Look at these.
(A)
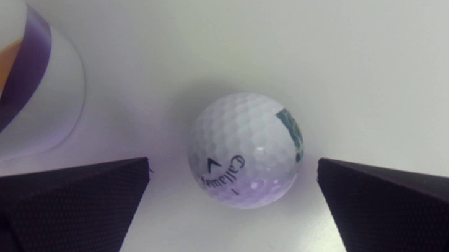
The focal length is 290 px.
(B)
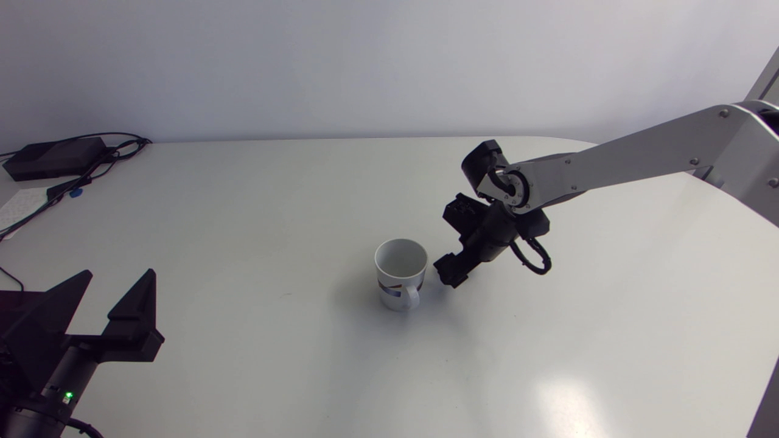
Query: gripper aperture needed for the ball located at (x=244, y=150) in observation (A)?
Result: 41 millimetres
